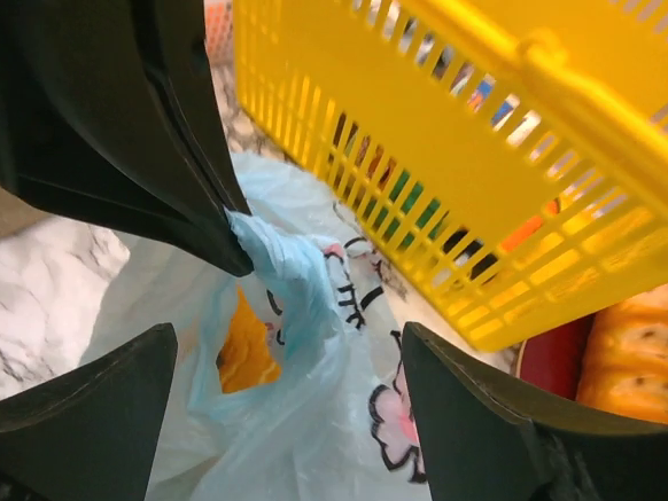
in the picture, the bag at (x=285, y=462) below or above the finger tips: below
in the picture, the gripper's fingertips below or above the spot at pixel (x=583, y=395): above
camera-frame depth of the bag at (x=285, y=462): 16.9 centimeters
